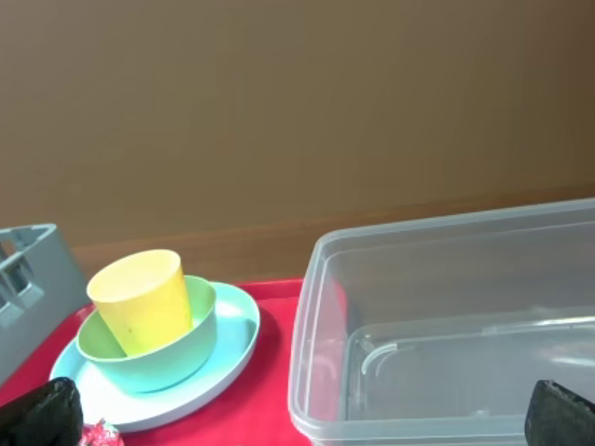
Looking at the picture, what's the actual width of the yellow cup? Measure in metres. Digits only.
0.064
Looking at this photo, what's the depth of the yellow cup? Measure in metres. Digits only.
0.353
